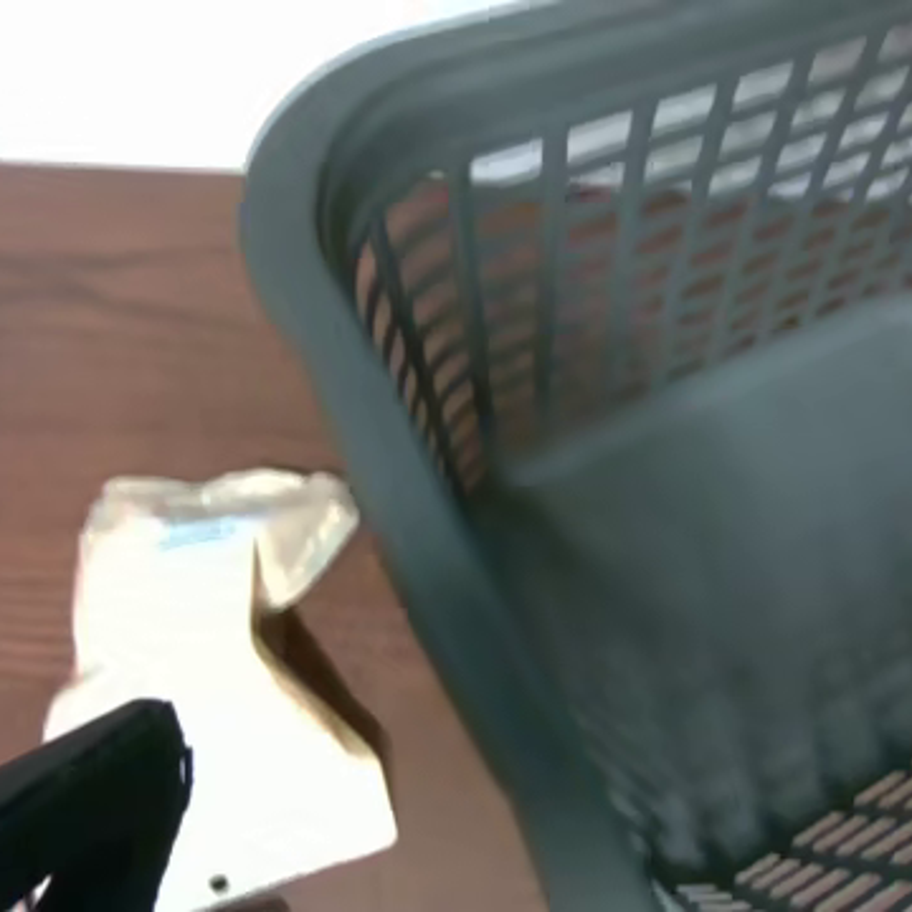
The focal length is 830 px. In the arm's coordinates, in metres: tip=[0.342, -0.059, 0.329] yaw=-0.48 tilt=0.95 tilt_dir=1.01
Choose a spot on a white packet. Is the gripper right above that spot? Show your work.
White packet: at (206, 662)
Going straight down, the gripper lands at: (530, 803)
Gap right in the picture ≈ -0.136 m
Gap up in the picture ≈ 0.078 m
Picture right, in the arm's axes = (cos(yaw), sin(yaw)) = (cos(-0.48), sin(-0.48)) = (0.887, -0.462)
Picture up, in the arm's axes = (-sin(yaw), cos(yaw)) = (0.462, 0.887)
Move = gap right * picture right + gap up * picture up = -0.136 * (0.887, -0.462) + 0.078 * (0.462, 0.887) = (-0.085, 0.132) m
Goal = tip + move = (0.342, -0.059) + (-0.085, 0.132) = (0.257, 0.073) m
Distance to move = sqrt((-0.085)^2 + 0.132^2) = 0.157 m
Lined up (within 0.02 m)? 0.157 >= 0.02, so no
